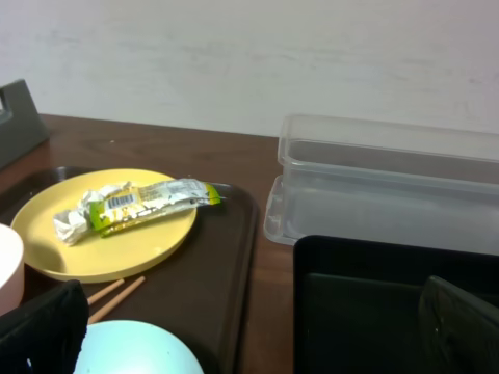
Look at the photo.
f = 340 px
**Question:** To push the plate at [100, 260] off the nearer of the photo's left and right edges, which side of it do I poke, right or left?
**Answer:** right

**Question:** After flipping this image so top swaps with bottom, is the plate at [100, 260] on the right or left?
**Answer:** left

